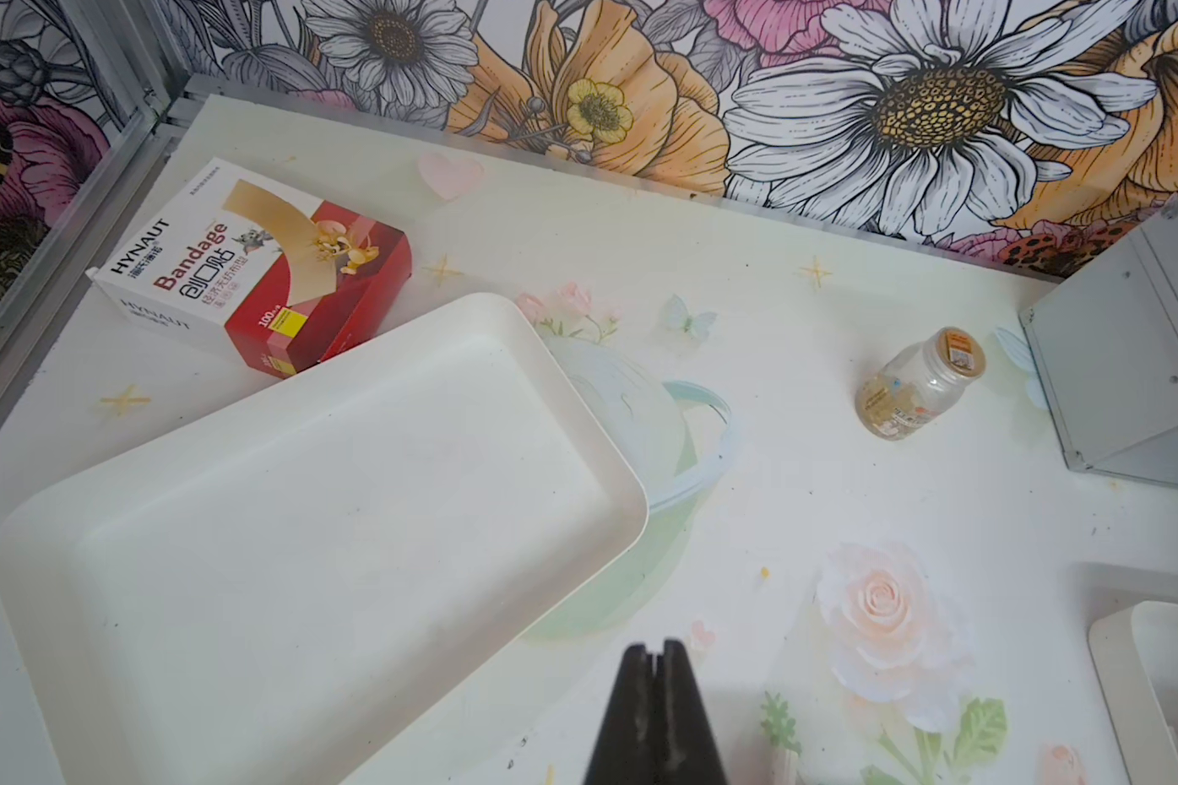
Q1. Longest side of the jar — how long?
A1. 0.103m

Q2. If you stretched a string from the bandage box located at (x=260, y=269) straight to the jar located at (x=919, y=385), how long would it be?
A2. 0.441m

Q3. Which object has the greater depth, the jar or the bandage box?
A3. The jar

